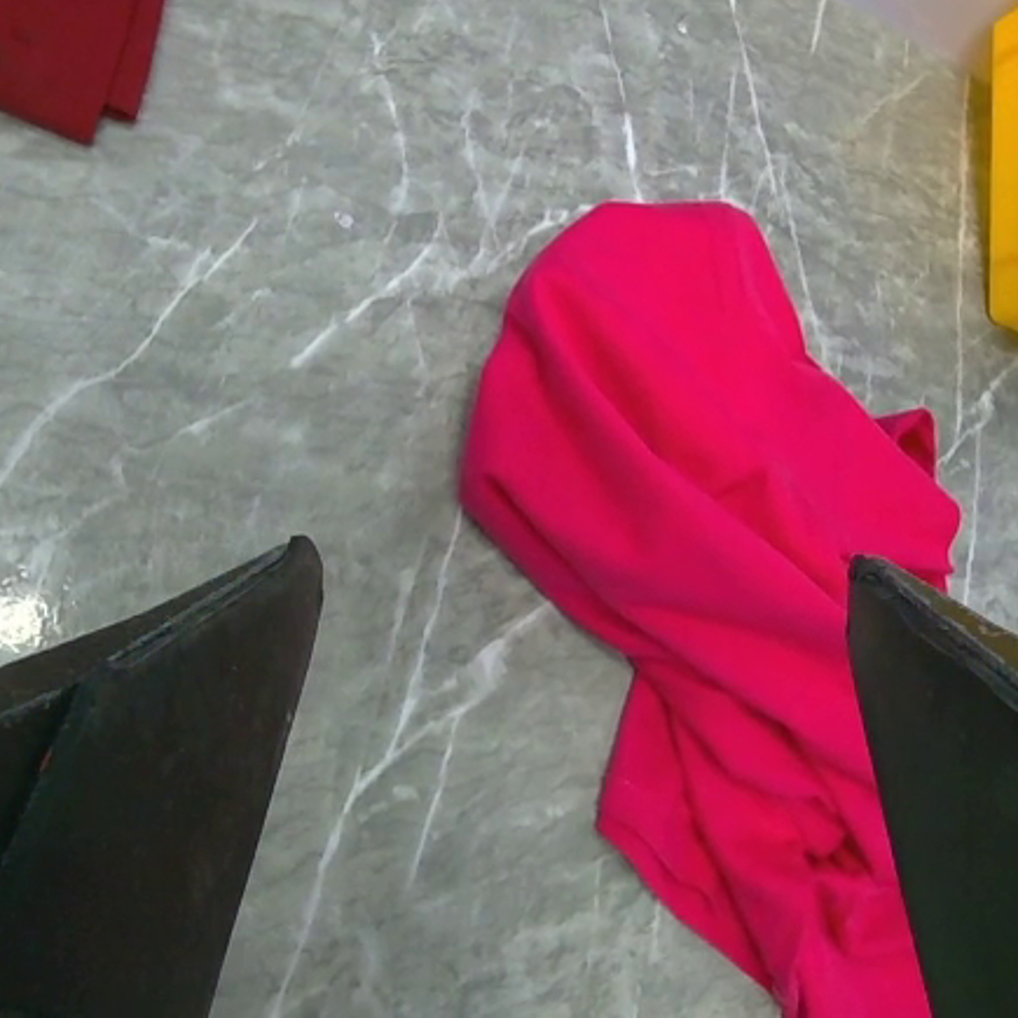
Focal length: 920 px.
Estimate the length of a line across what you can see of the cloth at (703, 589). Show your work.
True size ≈ 30.8 cm
Endpoints: (684, 921), (726, 206)
Apparent size = √((726 - 684)² + (921 - 206)²) = 716 px
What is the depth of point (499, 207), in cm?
40.1
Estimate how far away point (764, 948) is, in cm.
35.5
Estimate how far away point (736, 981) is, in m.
0.366
